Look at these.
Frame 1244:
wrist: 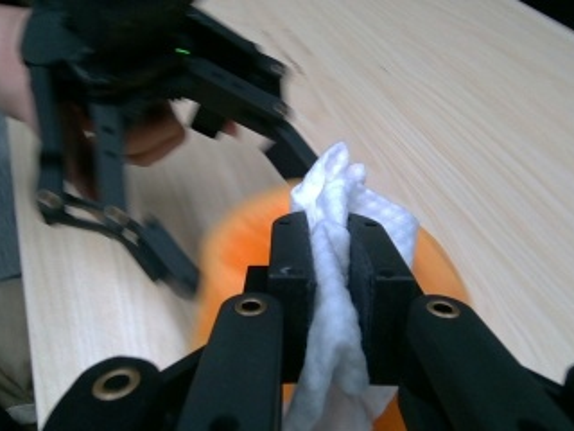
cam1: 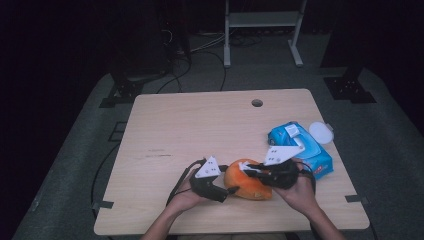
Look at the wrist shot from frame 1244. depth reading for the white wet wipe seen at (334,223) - 3.8 in
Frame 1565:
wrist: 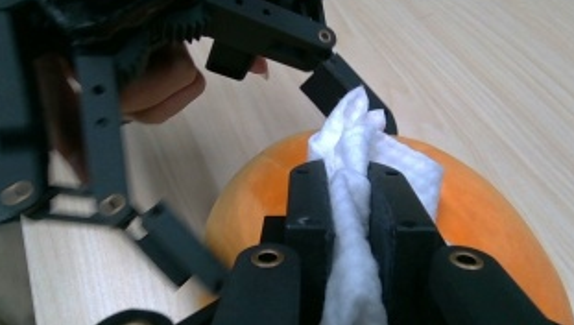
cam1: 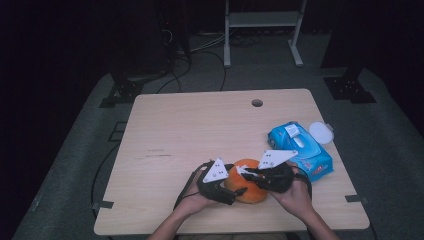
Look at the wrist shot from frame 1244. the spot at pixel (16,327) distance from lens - 11.5 in
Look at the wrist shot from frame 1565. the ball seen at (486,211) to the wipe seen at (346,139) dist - 1.8 in
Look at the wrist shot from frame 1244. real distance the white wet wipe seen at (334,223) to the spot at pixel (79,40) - 4.9 in
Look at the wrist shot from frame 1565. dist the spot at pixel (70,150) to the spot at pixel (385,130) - 4.1 in
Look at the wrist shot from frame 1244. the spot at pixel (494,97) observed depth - 14.6 in
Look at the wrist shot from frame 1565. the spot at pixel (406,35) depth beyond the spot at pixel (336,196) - 9.2 in
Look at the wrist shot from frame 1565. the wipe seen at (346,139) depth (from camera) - 4.3 in
